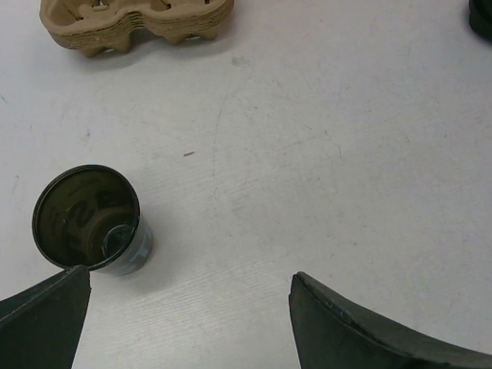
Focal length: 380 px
Please report the distance between the fingertips and the cup. I need it in cm. Roughly is fine. Format: JSON
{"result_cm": 25}
